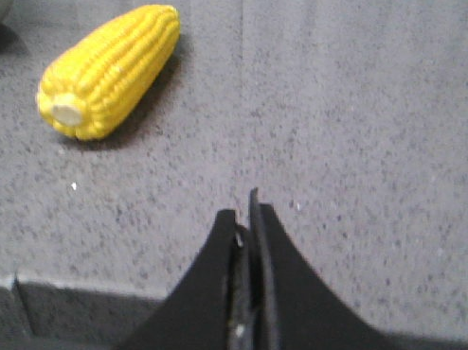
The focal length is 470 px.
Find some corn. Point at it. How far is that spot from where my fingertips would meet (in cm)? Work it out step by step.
Where the fingertips would meet: pixel (249, 243), depth ≈ 11.7 cm
Corn: pixel (94, 84), depth ≈ 25.4 cm
Ahead = object depth − fingertip depth = 25.4 − 11.7 = 13.7 cm
Right of the fingertips ≈ -8.1 cm
Down from the fingertips ≈ -4.9 cm
Total distance = √(ahead² + right² + down²) = √(13.7² + (-8.1)² + (-4.9)²) = 16.7 cm
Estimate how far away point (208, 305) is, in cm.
7.3
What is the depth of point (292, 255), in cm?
8.8
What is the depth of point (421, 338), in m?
0.176
